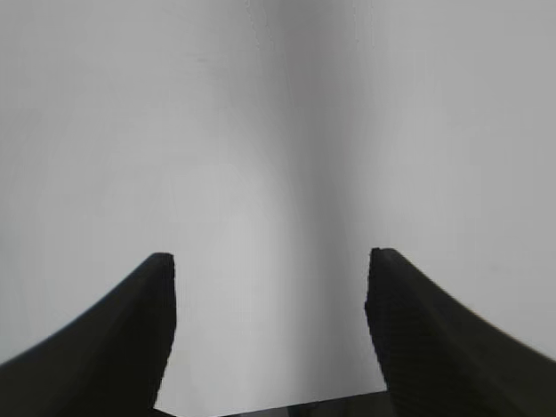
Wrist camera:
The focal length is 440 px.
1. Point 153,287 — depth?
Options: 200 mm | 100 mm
100 mm
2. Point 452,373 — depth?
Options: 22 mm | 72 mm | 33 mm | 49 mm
72 mm
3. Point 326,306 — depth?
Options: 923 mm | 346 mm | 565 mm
346 mm
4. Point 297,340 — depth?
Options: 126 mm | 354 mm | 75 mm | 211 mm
354 mm
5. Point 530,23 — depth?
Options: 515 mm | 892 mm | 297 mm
297 mm
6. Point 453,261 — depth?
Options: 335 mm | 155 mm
335 mm
